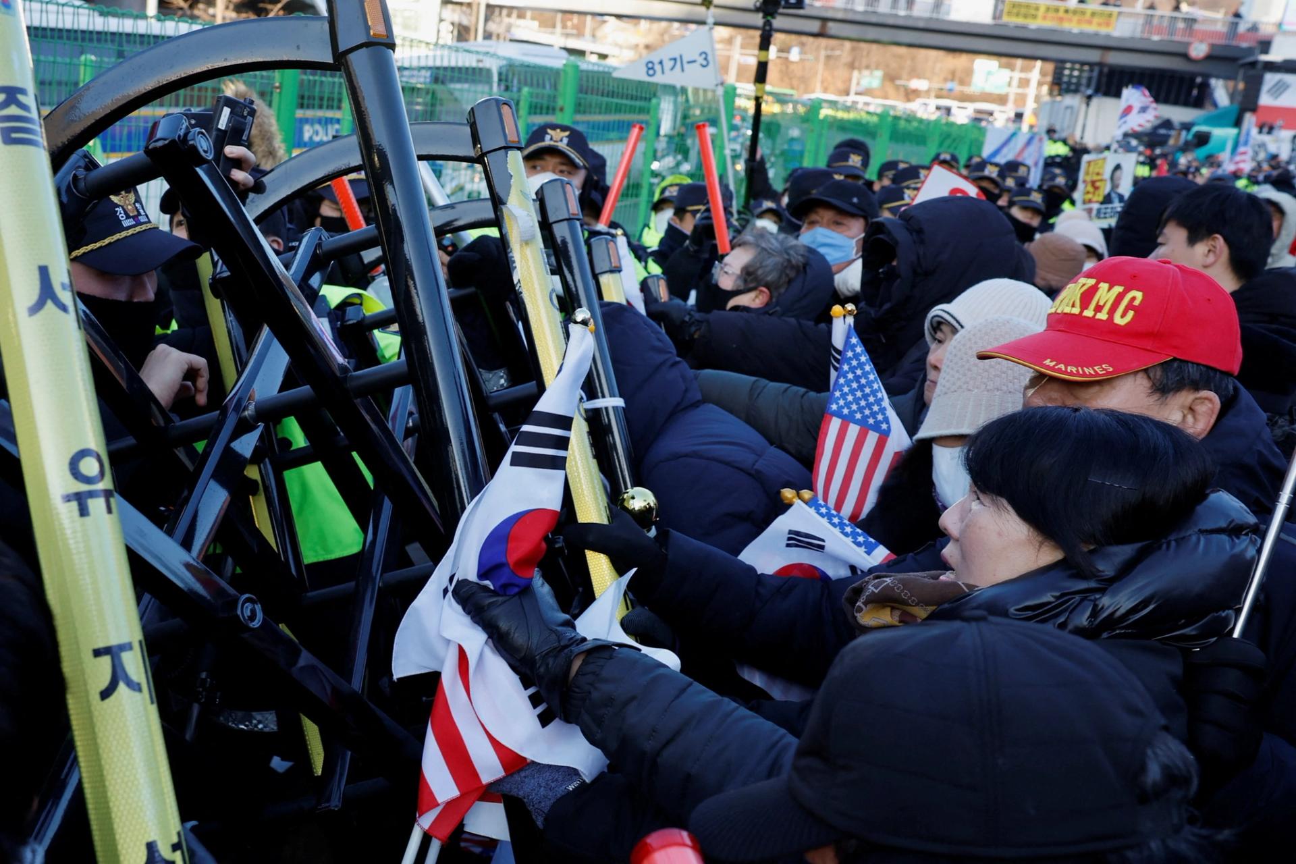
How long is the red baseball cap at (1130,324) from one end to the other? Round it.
29 centimeters
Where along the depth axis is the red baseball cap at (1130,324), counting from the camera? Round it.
180 centimeters
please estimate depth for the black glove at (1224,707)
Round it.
135 centimeters
